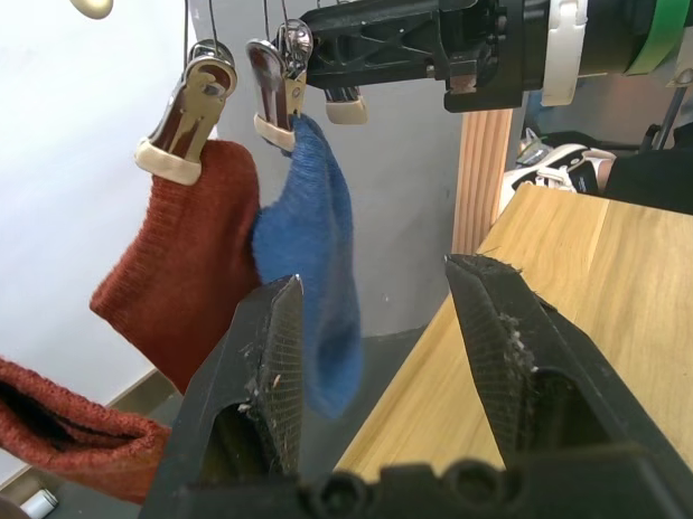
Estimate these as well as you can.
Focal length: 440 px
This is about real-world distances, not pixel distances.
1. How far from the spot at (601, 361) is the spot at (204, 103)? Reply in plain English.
Looks like 126 mm.
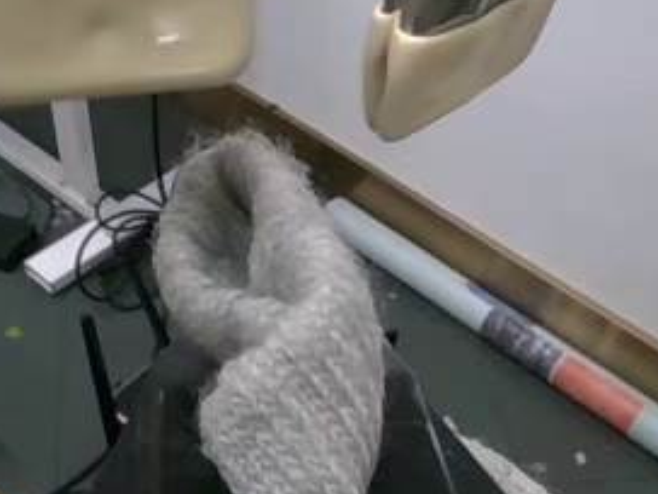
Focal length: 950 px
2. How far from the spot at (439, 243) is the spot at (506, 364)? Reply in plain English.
Looks like 172 mm.
